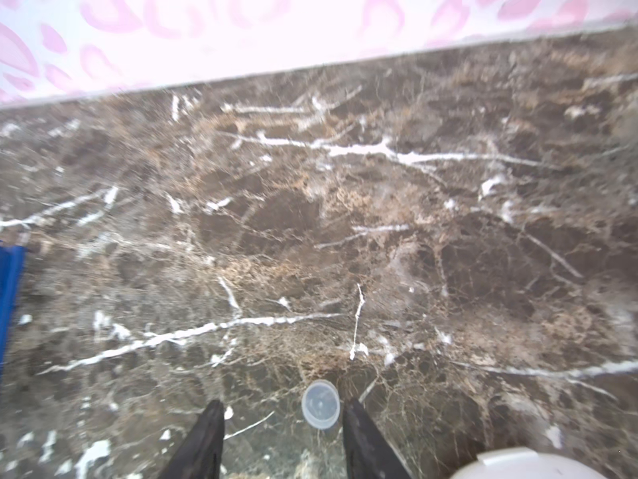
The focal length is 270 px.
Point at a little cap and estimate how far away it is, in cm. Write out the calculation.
Pixel: (320, 403)
Opposite edges: (300, 405), (340, 405)
Size in the image = 340 - 300 = 40 px
Physical size ≈ 2.9 cm
Depth = focal length × physical size / size in the image = 270 × 2.9 / 40 = 19.6 cm
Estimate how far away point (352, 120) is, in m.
0.285
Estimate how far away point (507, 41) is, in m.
0.288
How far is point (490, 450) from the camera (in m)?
0.172
